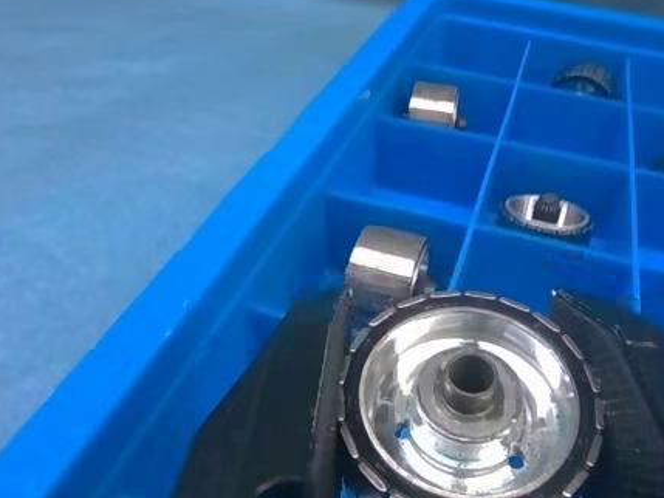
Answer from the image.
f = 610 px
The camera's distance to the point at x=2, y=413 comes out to 18.9 cm.
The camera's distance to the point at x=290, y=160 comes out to 18.8 cm.
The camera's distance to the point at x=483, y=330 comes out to 8.3 cm.
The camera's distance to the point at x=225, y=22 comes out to 43.0 cm.
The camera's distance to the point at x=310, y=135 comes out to 20.0 cm.
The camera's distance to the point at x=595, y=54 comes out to 29.9 cm.
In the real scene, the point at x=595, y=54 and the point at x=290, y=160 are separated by 19.9 cm, point to point.
